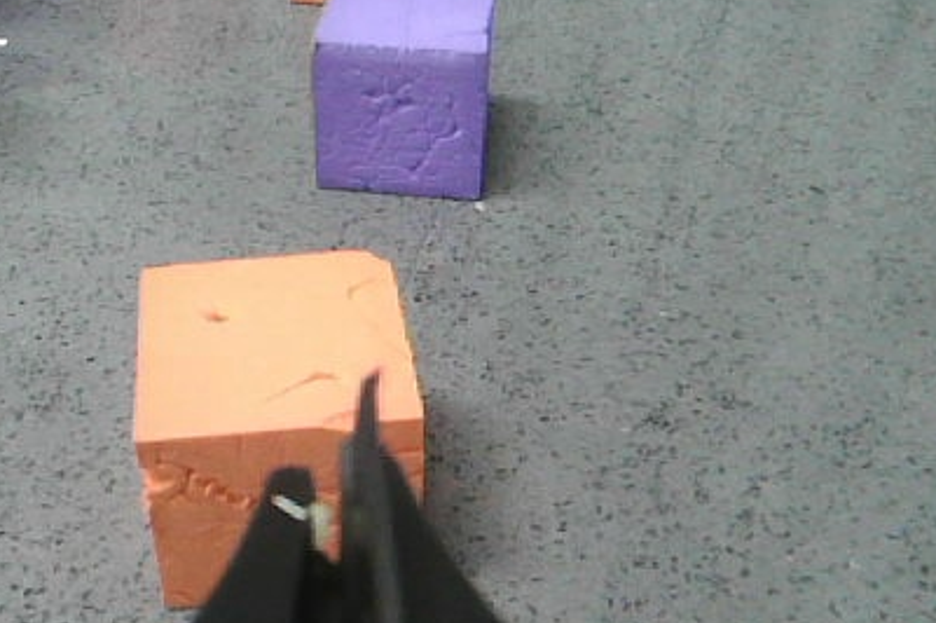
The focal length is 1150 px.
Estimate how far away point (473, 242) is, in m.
0.39
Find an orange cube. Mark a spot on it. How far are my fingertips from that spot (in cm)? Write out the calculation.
Where the fingertips would meet: at (345, 551), depth ≈ 11.7 cm
Orange cube: at (258, 350), depth ≈ 26.6 cm
Forward = object depth − fingertip depth = 26.6 − 11.7 = 14.9 cm
Right of the fingertips ≈ -1.6 cm
Down from the fingertips ≈ -0.5 cm
Total distance = √(forward² + right² + down²) = √(14.9² + (-1.6)² + (-0.5)²) = 15.0 cm
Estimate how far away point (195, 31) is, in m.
0.52
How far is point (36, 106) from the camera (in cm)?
47.1
